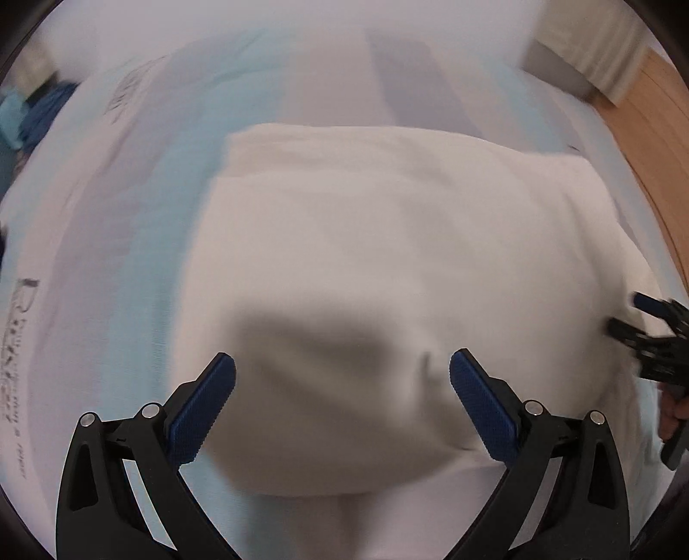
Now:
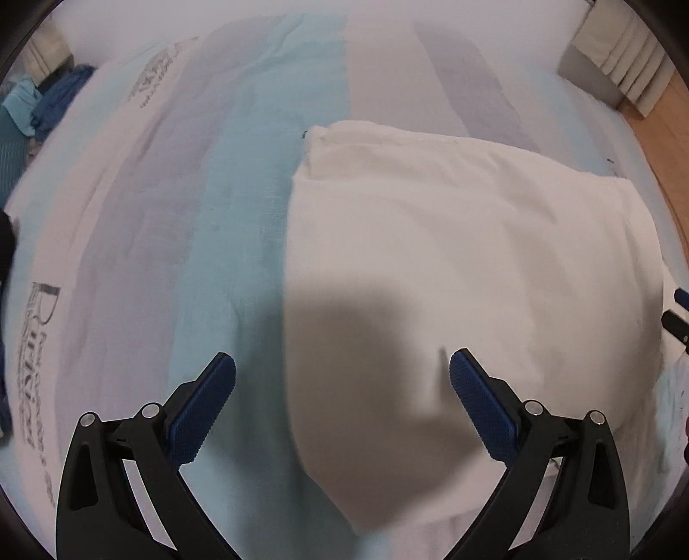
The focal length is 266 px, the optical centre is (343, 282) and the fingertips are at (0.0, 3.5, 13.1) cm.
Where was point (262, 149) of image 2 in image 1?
[200, 156]
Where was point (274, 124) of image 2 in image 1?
[213, 133]
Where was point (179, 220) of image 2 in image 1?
[129, 222]
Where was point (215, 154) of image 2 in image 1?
[163, 163]
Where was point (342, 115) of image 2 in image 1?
[268, 119]
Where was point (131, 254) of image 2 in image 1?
[92, 252]
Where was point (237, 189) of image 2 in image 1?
[177, 192]
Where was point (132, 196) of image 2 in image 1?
[99, 203]
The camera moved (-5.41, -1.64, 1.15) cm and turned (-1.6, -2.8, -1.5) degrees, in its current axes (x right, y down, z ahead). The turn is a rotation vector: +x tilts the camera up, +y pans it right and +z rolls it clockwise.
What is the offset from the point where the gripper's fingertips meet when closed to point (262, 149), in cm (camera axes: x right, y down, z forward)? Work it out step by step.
In image 1: (200, 156)
Lens distortion: too large to triangulate
Depth: about 20.1 cm
Right of the camera: about -7.0 cm
Down from the camera: about -11.5 cm
Offset = (right, down, depth) - fingertips = (-7.0, -11.5, 20.1) - (0.0, 3.5, 13.1) = (-7.0, -15.0, 7.0) cm
Between the fingers? no
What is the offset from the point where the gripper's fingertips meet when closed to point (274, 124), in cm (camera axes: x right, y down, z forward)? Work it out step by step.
In image 1: (213, 133)
Lens distortion: too large to triangulate
Depth: about 21.3 cm
Right of the camera: about -6.5 cm
Down from the camera: about -15.0 cm
Offset = (right, down, depth) - fingertips = (-6.5, -15.0, 21.3) - (0.0, 3.5, 13.1) = (-6.5, -18.5, 8.2) cm
Between the fingers? no
